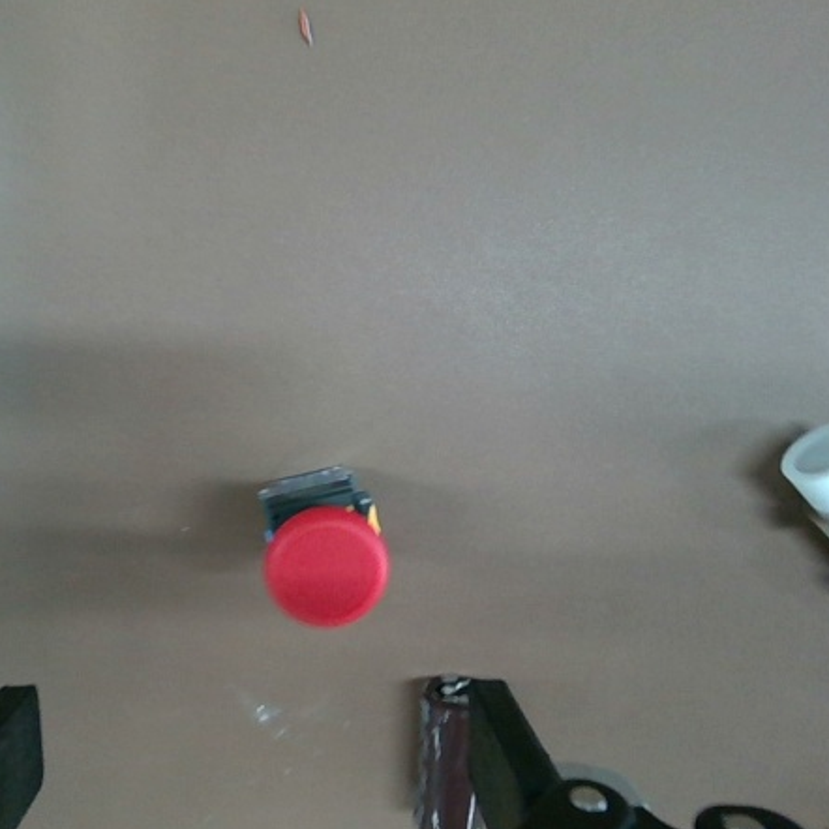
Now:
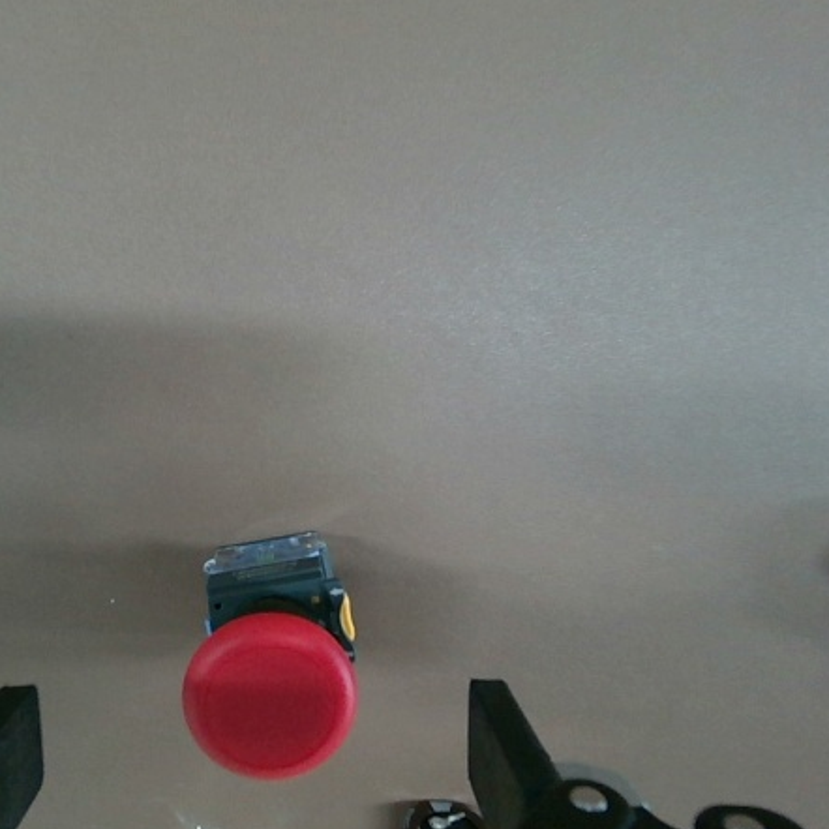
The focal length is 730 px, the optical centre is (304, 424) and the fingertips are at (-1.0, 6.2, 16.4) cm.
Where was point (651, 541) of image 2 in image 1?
[603, 460]
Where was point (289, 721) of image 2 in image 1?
[339, 581]
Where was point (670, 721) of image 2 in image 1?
[624, 602]
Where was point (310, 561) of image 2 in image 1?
[342, 482]
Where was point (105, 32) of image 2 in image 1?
[163, 87]
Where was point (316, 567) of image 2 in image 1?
[347, 485]
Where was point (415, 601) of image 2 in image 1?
[424, 515]
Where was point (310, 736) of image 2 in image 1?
[355, 592]
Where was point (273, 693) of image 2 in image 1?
[327, 562]
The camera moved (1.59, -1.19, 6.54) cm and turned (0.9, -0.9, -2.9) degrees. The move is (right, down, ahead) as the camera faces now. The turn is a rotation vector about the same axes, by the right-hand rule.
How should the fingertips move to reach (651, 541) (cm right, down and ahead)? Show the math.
Match in image 1: (603, 460)
Lens distortion: small
Corrected for the turn = (603, 460) rotated by (-0.9, 0.9, 2.9) degrees = (614, 487)
Parallax in y = 487 - 541 = -54 px
Pixels from centre = 487 - 424 = 63 px
Depth = (focal length * move down - pixels from centre * move ahead) / parallax = (730 * (-1.19) - 63 * 6.54) / (-54) = (-868.7 - 412.02) / (-54) = -1280.72 / (-54) = 23.7 cm
Right of the camera = (x - centre x) * depth / focal length = (651 - 304) * 23.7 / 730 = 11.3 cm
Down from the camera = (y - centre y) * depth / focal length = (541 - 424) * 23.7 / 730 = 3.8 cm
From the fingertips = (right, down, depth) - fingertips = (11.3, 3.8, 23.7) - (-1.0, 6.2, 16.4) = (12.3, -2.4, 7.3) cm
Is that point where the fingertips would close? no
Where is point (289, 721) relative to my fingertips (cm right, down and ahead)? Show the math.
Match in image 1: (339, 581)
Lens distortion: small
Corrected for the turn = (339, 581) rotated by (-0.9, 0.9, 2.9) degrees = (342, 595)
Parallax in y = 595 - 721 = -126 px
Pixels from centre = 595 - 424 = 171 px
Depth = (focal length * move down - pixels from centre * move ahead) / parallax = (730 * (-1.19) - 171 * 6.54) / (-126) = (-868.7 - 1118.34) / (-126) = -1987.04 / (-126) = 15.8 cm
Right of the camera = (x - centre x) * depth / focal length = (289 - 304) * 15.8 / 730 = -0.3 cm
Down from the camera = (y - centre y) * depth / focal length = (721 - 424) * 15.8 / 730 = 6.4 cm
From the fingertips = (right, down, depth) - fingertips = (-0.3, 6.4, 15.8) - (-1.0, 6.2, 16.4) = (0.7, 0.2, -0.6) cm
Is that point where the fingertips would close? yes
